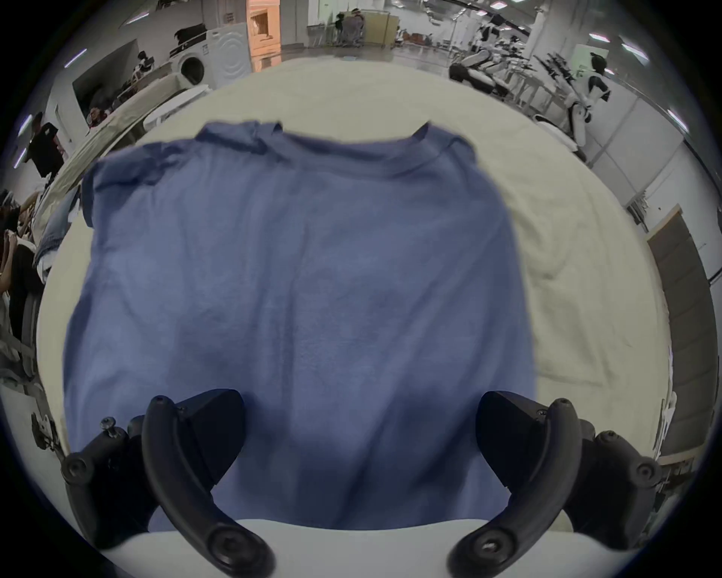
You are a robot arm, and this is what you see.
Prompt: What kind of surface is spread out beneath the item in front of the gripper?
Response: It is lying on a pale, cream-coloured surface that looks covered in fabric.

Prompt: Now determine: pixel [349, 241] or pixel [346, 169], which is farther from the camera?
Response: pixel [346, 169]

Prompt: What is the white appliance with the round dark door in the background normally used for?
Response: It looks like a front-loading laundry machine, which is normally used for washing or drying clothes.

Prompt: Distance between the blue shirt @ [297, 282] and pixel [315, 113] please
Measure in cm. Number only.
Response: 23.8

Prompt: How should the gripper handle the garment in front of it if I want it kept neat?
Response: Grip it gently by the edges and smooth out the wrinkles before folding it.

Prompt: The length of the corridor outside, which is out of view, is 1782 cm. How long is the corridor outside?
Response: The corridor outside is 1782 cm long.

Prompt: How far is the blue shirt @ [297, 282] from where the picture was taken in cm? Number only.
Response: 11.3

